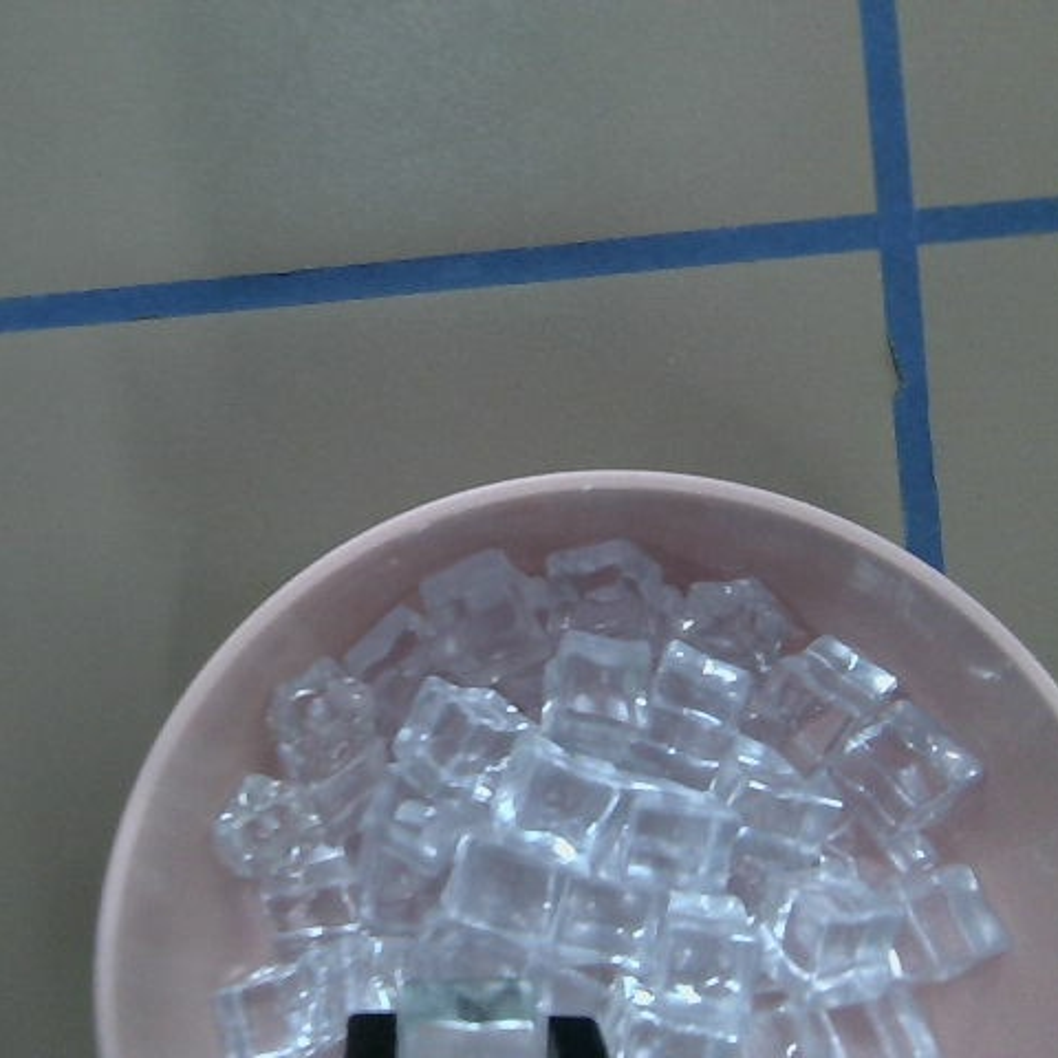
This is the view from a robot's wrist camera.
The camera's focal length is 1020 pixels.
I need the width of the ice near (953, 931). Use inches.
It's about 0.8 inches across.
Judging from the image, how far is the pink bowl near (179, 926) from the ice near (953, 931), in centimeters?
Close to 17.3 centimeters.
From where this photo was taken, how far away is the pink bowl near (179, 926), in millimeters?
Somewhere near 224 millimeters.
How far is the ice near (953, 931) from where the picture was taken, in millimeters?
Approximately 228 millimeters.
